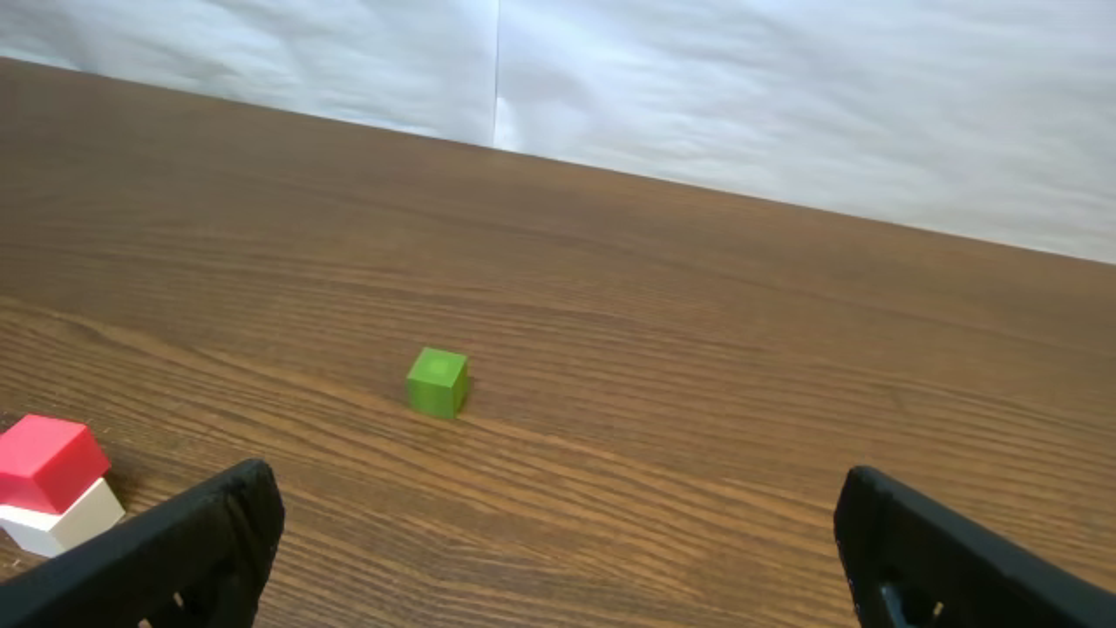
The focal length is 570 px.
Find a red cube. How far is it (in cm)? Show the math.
Position in the image: (53, 456)
Endpoints: (44, 512), (59, 421)
Apparent size = √((59 − 44)² + (512 − 421)²) = 92 px
Physical size ≈ 3.5 cm
Depth = focal length × physical size ÷ apparent size = 570 × 3.5 ÷ 92 = 21.7 cm
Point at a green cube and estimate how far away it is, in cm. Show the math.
Position in the image: (440, 372)
Endpoints: (429, 414), (445, 352)
Apparent size = √((445 − 429)² + (414 − 352)²) = 64 px
Physical size ≈ 3.7 cm
Depth = focal length × physical size ÷ apparent size = 570 × 3.7 ÷ 64 = 33.0 cm
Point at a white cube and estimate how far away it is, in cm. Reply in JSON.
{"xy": [44, 532], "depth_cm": 22.4}
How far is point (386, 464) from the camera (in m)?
0.294
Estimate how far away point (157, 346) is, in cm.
34.8
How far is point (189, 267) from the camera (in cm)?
41.6
